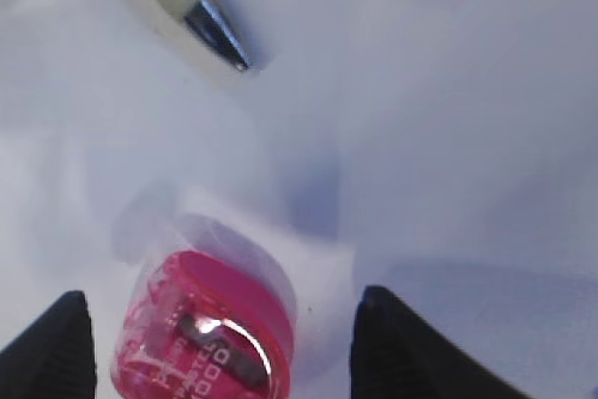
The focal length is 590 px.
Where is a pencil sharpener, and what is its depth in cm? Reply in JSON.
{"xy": [204, 351], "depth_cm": 13.0}
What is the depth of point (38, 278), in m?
0.15
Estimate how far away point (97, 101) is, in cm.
13.7
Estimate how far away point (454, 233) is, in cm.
13.0
